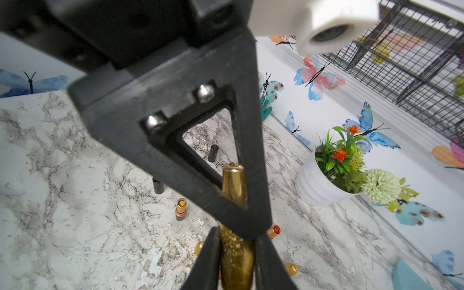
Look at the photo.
Current distance from fingertips to the gold bullet at (237, 257)? ~21 mm
